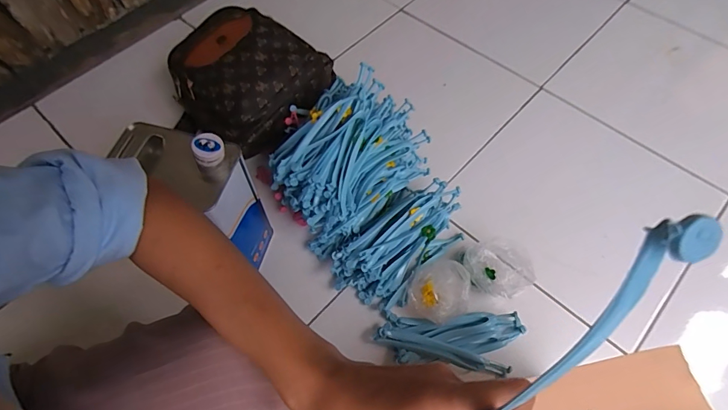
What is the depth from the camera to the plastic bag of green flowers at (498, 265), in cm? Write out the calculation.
Opposite edges: (462, 264), (532, 264)
Real size parallel to the image plane: about 11.4 cm
Size in pixels = 532 - 462 = 70 px
Focal length: about 390 px
Distance = focal length * real size / size in pixels = 390 * 11.4 / 70 = 63.5 cm
